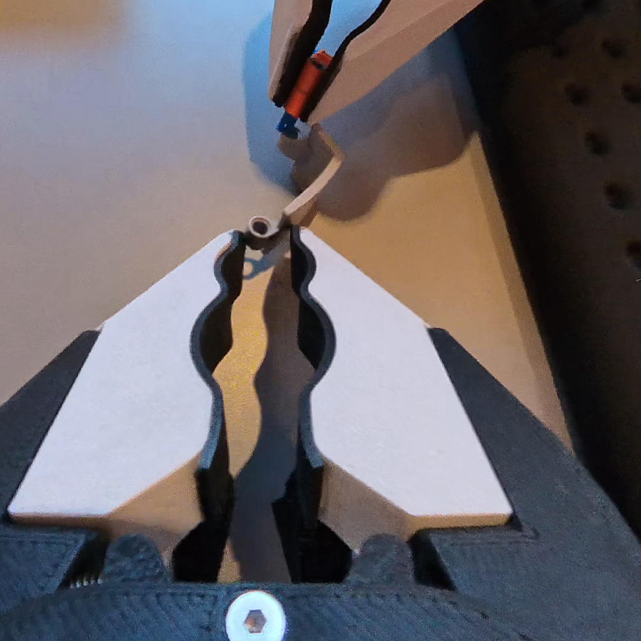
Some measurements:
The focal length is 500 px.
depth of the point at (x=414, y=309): 0.17 m.
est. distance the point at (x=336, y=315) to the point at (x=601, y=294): 0.11 m.
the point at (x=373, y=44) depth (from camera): 0.13 m.
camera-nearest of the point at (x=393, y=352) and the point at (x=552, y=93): The point at (x=393, y=352).
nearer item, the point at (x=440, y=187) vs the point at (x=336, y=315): The point at (x=336, y=315).
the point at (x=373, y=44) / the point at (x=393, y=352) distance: 0.09 m.
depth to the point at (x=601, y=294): 0.16 m.
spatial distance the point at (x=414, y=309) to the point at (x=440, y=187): 0.05 m.
